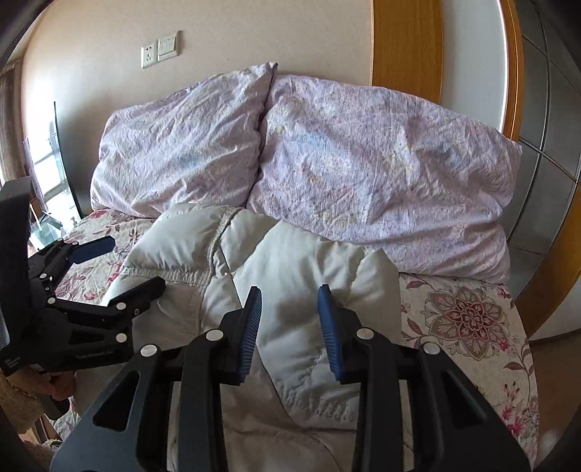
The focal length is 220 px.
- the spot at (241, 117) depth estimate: 38 cm
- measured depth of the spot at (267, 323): 13 cm
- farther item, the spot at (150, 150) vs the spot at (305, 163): the spot at (150, 150)
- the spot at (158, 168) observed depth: 44 cm
